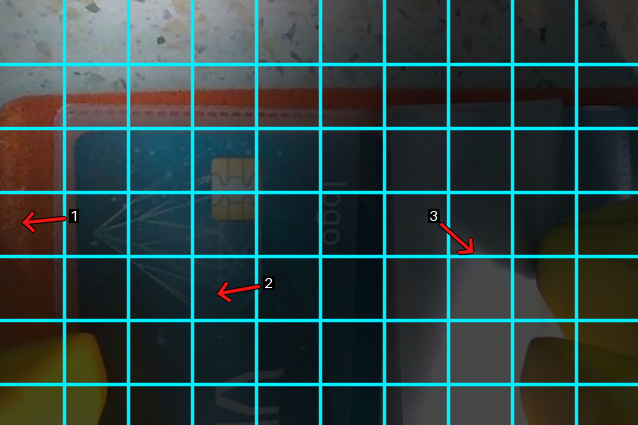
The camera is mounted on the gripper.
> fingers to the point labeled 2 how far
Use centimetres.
2.1 cm
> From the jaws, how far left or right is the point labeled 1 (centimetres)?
5.0 cm to the left
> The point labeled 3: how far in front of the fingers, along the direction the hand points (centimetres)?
2.5 cm
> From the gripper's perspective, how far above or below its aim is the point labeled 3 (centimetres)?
0.6 cm up
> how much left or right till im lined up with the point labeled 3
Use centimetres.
3.3 cm to the right
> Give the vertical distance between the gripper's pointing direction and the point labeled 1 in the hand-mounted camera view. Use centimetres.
2.1 cm up
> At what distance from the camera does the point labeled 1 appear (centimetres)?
9.4 cm
